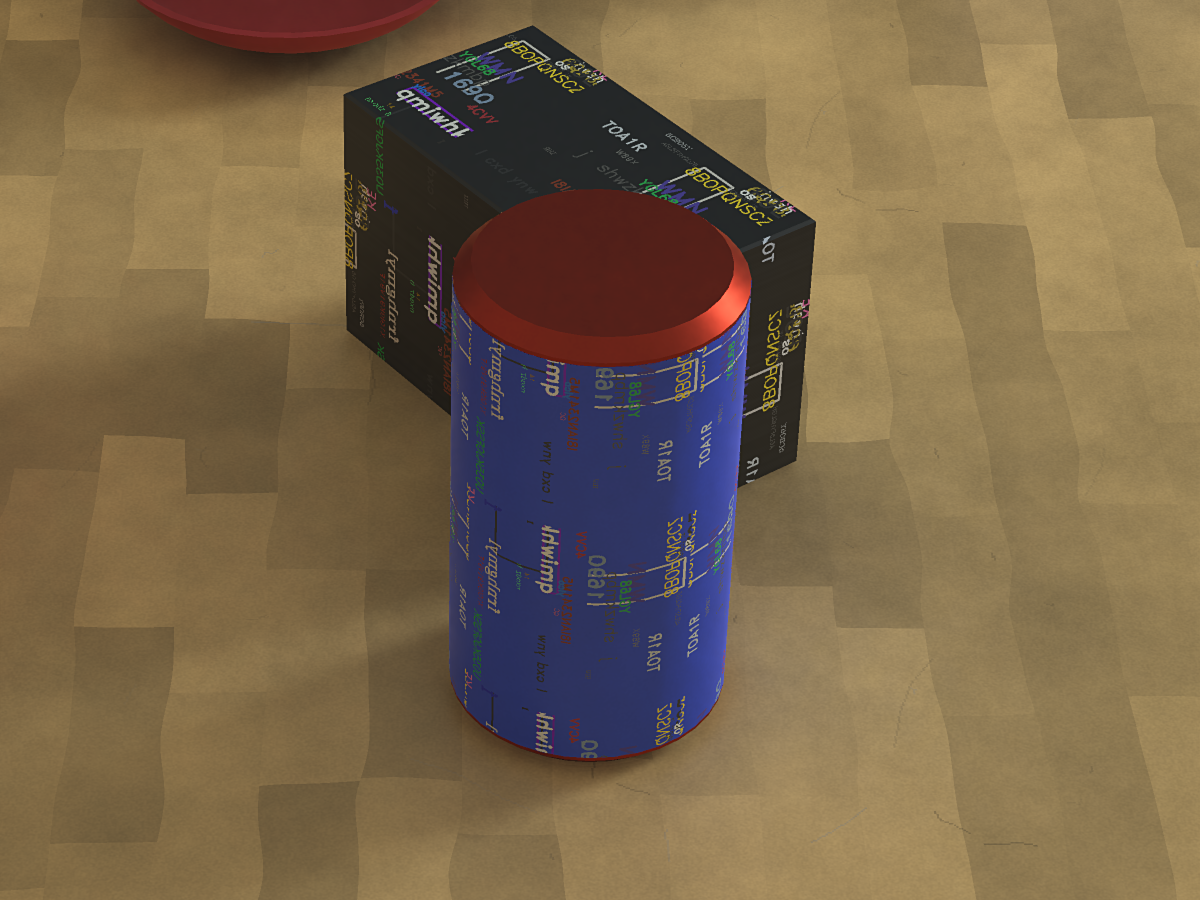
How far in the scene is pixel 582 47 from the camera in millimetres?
1087

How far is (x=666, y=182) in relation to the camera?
2.909ft

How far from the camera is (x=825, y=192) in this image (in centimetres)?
102.6

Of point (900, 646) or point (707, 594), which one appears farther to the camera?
point (900, 646)

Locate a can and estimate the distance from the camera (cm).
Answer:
[594, 471], 77.0 cm

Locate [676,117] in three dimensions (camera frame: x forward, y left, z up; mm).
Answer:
(1056, -23, 100)

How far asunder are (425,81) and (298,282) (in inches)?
3.38

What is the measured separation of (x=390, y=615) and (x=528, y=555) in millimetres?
88

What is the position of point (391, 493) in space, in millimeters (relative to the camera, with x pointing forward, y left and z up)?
(906, 54, -11)

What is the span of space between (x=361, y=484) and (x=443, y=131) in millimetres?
93

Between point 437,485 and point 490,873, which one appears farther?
point 437,485

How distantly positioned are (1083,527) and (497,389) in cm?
20.3

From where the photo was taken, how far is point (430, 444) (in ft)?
3.029

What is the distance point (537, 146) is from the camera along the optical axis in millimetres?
898

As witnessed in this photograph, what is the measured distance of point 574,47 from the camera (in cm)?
108.7

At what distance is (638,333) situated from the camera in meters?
0.755

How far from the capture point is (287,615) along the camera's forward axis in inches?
34.09

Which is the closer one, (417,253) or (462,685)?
(462,685)
